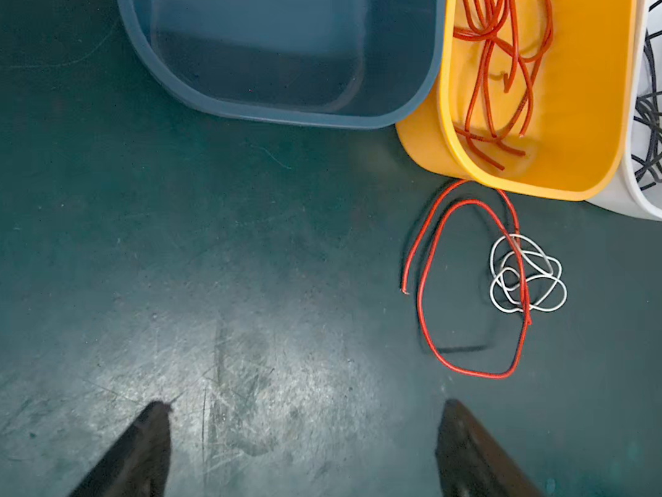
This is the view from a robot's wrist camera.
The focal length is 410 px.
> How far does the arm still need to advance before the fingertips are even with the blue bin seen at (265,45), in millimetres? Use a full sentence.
Looking down the gripper's axis, the fingertips are behind the blue bin seen at (265,45) by 199 mm.
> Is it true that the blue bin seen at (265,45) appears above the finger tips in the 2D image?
Yes.
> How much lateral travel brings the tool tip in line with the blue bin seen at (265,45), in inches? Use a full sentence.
Taken left-right from the claw, the blue bin seen at (265,45) is located 0.9 in left.
